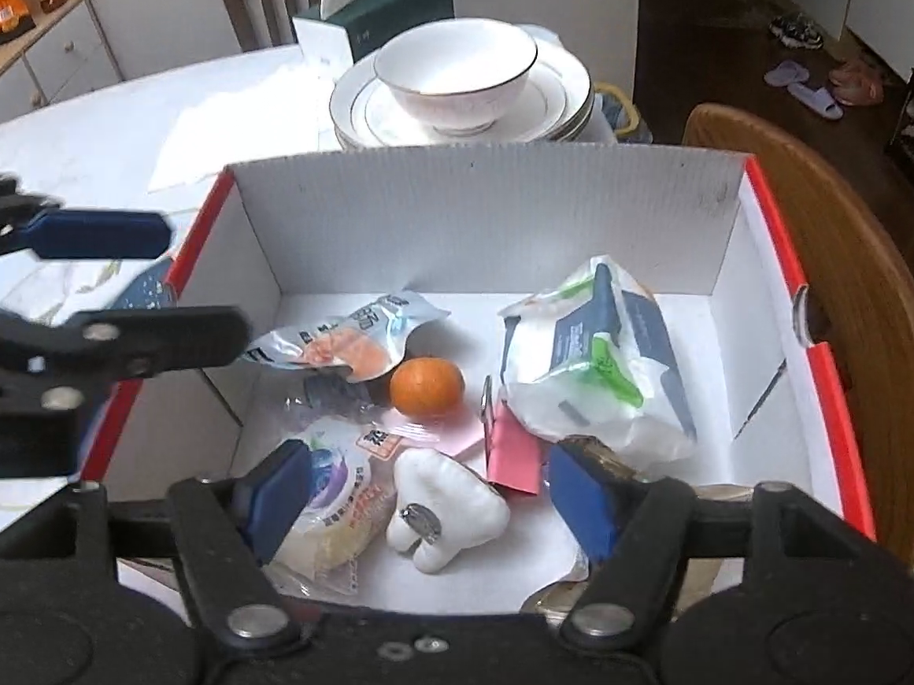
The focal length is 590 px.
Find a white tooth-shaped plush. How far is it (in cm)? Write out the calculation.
Position in the image: (447, 511)
Edges: (394, 477), (475, 545)
Apparent size = sqrt((475 - 394)^2 + (545 - 477)^2) = 106 px
Actual size ≈ 4.5 cm
Depth = focal length * actual size / apparent size = 590 * 4.5 / 106 = 25.0 cm
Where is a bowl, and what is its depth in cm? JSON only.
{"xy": [456, 73], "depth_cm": 40.9}
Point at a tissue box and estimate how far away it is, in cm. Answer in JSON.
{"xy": [399, 6], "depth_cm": 50.2}
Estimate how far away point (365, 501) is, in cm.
24.4
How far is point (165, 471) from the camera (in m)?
0.24
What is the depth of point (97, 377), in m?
0.11
